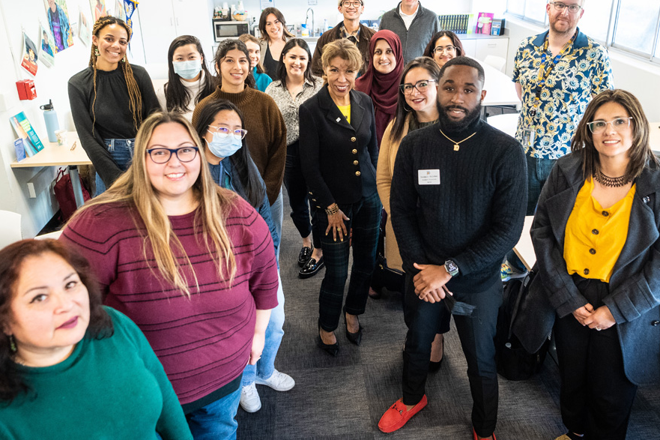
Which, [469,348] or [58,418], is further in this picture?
[469,348]

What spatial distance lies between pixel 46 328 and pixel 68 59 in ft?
14.0

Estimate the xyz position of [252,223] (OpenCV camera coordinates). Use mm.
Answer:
(-235, 11, 1601)

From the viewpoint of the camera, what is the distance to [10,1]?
365cm

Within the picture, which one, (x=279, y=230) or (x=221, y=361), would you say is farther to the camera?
(x=279, y=230)

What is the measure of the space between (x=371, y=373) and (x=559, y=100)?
1.82 m

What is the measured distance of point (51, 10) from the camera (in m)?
4.28

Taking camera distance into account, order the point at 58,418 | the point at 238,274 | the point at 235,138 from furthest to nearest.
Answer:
the point at 235,138 → the point at 238,274 → the point at 58,418

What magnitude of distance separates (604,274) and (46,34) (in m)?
4.29

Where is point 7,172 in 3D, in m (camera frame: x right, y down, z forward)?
(-2.19, -0.33, 3.60)

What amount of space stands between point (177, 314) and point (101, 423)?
348mm

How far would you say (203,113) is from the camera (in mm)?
2047

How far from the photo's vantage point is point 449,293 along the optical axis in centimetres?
204

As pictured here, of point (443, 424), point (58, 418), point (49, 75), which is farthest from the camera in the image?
point (49, 75)

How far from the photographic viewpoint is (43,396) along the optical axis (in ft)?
3.52

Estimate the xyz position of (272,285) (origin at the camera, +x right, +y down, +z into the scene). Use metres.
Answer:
(-0.19, 0.21, 1.73)

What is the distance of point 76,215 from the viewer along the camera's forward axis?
1429 millimetres

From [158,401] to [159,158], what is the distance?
634mm

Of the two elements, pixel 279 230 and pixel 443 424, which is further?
pixel 279 230

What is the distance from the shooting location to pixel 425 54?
3619 mm

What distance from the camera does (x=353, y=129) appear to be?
252cm

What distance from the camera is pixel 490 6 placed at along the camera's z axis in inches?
311

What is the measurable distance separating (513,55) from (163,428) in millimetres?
7268
